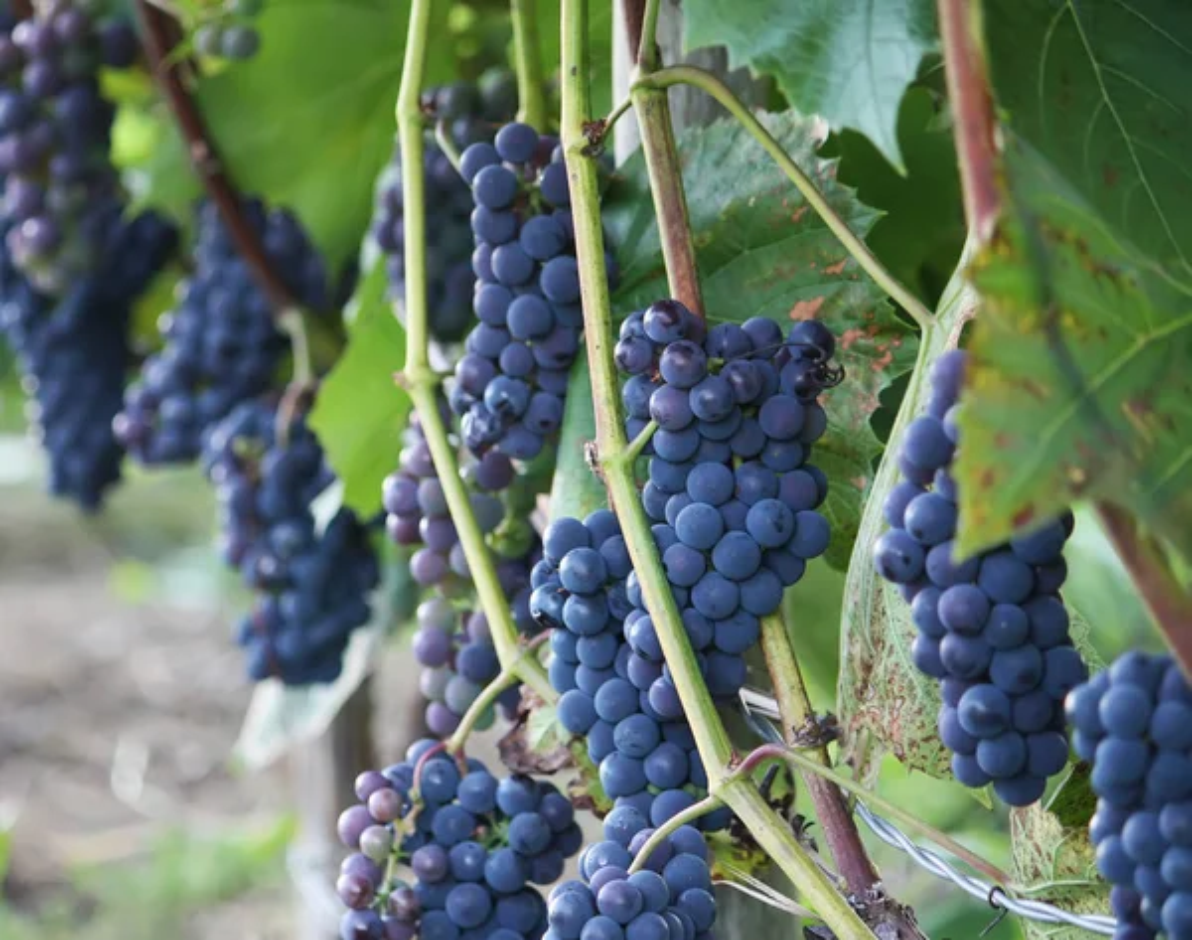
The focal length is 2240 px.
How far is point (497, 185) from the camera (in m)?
0.795
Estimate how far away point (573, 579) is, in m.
0.719
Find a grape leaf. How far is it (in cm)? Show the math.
Position in the image: (885, 615)
Edge pixels: (873, 766), (960, 265)
Apparent span = √((960 - 873)² + (766 - 265)²) = 508 px
Actual span ≈ 16.1 cm
Depth = focal length · actual span / apparent span = 2240 · 16.1 / 508 = 71.0 cm
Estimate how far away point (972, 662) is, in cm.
62.2
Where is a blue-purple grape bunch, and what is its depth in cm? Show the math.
Position in the image: (982, 613)
Edge pixels: (938, 358), (1034, 799)
Apparent span = √((1034 - 938)² + (799 - 358)²) = 451 px
Actual span ≈ 12.6 cm
Depth = focal length · actual span / apparent span = 2240 · 12.6 / 451 = 62.6 cm
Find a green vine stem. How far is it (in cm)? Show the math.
Position in the image: (795, 177)
Edge pixels: (676, 66), (930, 320)
Apparent span = √((930 - 676)² + (320 - 66)²) = 359 px
Actual span ≈ 12.1 cm
Depth = focal length · actual span / apparent span = 2240 · 12.1 / 359 = 75.5 cm
